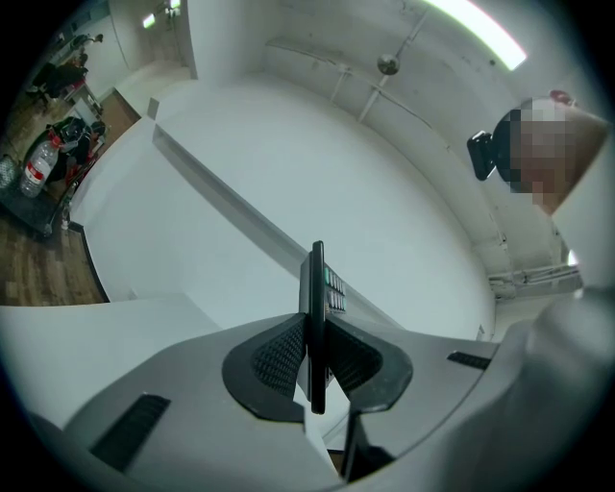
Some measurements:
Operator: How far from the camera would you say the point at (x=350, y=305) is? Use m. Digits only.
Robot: 0.845
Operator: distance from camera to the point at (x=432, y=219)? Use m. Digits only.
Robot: 1.011
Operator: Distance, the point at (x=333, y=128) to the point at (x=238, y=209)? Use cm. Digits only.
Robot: 102.0
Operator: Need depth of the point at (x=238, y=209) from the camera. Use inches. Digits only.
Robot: 34.1
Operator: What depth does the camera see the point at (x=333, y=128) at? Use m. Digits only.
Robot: 1.032
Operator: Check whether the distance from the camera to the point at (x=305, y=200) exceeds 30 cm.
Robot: yes
